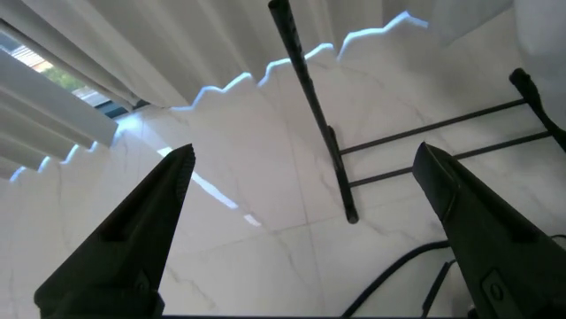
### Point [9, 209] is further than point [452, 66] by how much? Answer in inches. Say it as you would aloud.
Eighteen inches

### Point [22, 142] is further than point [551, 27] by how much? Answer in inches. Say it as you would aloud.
Thirty-eight inches

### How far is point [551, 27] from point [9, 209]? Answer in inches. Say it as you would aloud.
Ninety-six inches

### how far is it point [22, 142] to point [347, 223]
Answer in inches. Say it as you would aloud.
Sixty-eight inches

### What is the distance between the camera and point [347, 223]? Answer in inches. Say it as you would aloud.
Forty-one inches

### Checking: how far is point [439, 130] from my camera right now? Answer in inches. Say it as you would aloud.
Forty-three inches

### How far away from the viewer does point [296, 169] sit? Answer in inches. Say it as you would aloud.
Forty-seven inches

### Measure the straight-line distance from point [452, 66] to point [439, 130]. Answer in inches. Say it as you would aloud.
Twelve inches

